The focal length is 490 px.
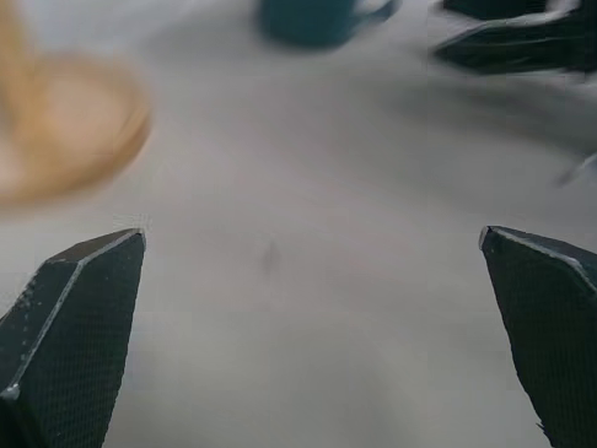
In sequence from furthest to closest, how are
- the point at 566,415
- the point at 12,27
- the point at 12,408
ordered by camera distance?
the point at 12,27 → the point at 566,415 → the point at 12,408

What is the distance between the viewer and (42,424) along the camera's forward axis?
5.9 cm

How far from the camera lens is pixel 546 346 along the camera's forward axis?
0.267ft

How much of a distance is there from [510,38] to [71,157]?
0.252 meters

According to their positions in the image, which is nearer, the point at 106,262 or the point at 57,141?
the point at 106,262

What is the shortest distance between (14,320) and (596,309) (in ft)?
0.259

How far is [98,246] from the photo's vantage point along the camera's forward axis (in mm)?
83

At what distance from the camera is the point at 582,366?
72 mm

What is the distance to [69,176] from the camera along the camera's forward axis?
0.724ft

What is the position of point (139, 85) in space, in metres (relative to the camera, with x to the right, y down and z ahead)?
(-0.096, -0.084, 0.286)

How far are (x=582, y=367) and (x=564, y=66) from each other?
25.4cm

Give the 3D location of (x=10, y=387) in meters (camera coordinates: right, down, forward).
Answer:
(-0.034, 0.019, 0.054)

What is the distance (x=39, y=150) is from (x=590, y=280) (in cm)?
23.1

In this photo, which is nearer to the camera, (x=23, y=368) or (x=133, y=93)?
(x=23, y=368)

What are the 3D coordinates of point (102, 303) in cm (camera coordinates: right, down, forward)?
(-3.1, 1.3, 7.6)

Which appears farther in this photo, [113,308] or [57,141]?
[57,141]

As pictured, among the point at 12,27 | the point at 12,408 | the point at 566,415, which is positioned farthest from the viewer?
the point at 12,27

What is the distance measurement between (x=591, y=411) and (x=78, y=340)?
2.88 inches

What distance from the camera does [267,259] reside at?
0.629 ft

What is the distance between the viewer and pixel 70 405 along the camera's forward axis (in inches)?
2.56

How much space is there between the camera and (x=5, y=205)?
206 millimetres

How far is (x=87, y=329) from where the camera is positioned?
7.1cm
